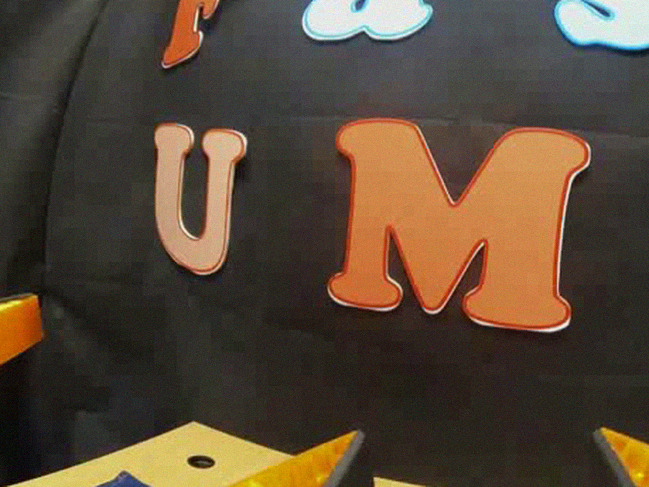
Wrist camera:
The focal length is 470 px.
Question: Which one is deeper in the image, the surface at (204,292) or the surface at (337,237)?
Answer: surface at (204,292)

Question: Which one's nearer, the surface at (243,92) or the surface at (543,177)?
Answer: surface at (543,177)

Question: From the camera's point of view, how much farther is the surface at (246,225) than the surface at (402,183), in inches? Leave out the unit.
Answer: 5.8

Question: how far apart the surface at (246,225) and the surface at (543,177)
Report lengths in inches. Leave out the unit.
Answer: 20.0

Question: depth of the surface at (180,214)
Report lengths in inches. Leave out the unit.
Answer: 34.3

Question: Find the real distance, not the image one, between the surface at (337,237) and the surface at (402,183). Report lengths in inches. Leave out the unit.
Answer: 5.7

